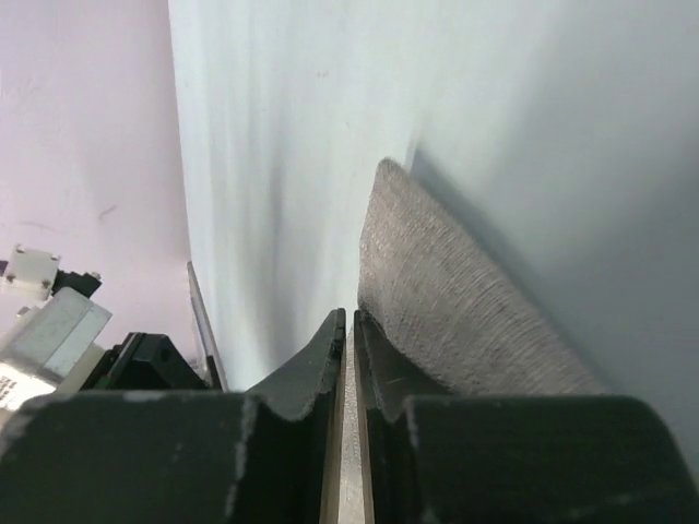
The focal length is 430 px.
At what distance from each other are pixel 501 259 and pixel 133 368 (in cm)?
22.2

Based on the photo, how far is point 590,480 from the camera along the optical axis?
0.095 feet

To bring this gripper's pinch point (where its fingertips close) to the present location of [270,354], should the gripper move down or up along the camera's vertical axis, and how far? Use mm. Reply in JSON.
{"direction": "down", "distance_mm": 53}

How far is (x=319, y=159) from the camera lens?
0.174 meters

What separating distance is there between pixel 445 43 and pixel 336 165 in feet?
0.231

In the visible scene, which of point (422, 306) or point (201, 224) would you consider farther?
point (201, 224)

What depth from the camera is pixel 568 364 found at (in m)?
0.075

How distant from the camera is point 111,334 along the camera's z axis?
812 millimetres

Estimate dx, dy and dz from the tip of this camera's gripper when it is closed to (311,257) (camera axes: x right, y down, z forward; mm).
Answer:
(-17, -18, 52)

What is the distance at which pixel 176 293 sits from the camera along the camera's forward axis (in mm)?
816

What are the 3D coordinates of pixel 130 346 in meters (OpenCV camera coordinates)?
(-0.129, 0.051, 0.248)

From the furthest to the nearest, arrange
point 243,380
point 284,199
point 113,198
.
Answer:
point 113,198 → point 243,380 → point 284,199

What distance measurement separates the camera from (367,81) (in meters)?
0.132

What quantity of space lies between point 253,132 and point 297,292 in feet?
0.337

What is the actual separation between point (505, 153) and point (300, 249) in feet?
0.460

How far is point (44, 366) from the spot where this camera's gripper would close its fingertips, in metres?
0.152

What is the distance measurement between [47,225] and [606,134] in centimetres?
75.5

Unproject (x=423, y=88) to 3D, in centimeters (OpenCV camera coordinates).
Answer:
(1.9, -4.4, 10.8)

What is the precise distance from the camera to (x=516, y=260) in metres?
0.088

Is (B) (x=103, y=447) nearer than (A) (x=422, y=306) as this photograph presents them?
Yes

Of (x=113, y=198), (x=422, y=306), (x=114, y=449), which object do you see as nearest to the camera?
(x=114, y=449)

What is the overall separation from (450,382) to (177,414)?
80mm

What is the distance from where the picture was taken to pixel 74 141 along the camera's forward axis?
584 mm

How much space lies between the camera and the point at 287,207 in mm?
221

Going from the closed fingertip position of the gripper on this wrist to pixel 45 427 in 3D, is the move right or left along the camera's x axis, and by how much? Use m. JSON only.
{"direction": "left", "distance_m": 0.022}

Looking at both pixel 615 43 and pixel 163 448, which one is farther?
pixel 615 43

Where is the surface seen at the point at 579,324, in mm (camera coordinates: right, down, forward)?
(42, 12, 77)
